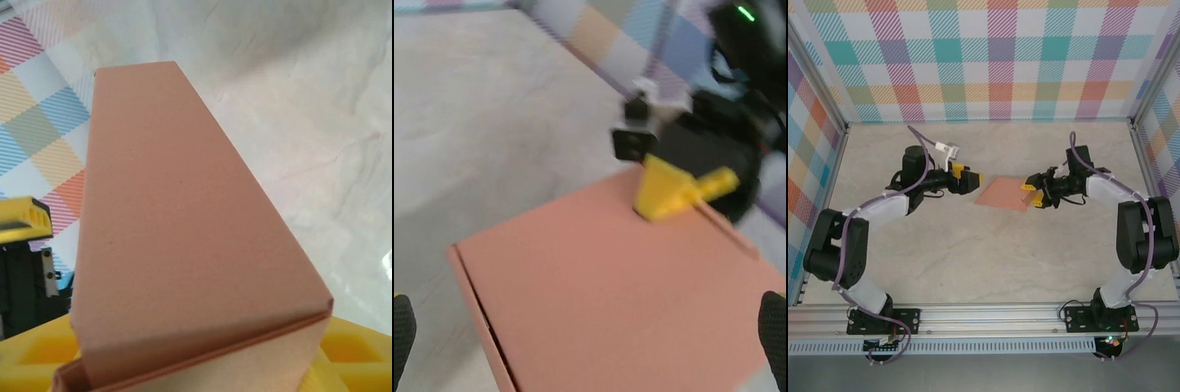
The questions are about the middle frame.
left or right to line up w/ the paper box at (616, 275)? Use a full sentence.
In the photo, the paper box at (616, 275) is found to the right of the gripper.
